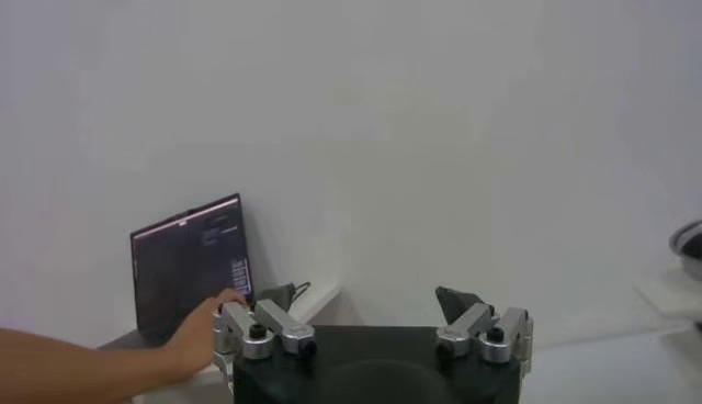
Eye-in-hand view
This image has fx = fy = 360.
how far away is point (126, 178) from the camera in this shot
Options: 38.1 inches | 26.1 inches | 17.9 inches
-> 38.1 inches
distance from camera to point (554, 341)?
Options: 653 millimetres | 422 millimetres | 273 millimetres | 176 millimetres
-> 653 millimetres
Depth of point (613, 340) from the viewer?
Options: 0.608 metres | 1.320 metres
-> 0.608 metres
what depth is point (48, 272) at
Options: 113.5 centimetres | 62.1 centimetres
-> 113.5 centimetres
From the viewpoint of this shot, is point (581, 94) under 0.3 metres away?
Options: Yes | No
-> No
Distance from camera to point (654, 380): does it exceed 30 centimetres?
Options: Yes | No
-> Yes
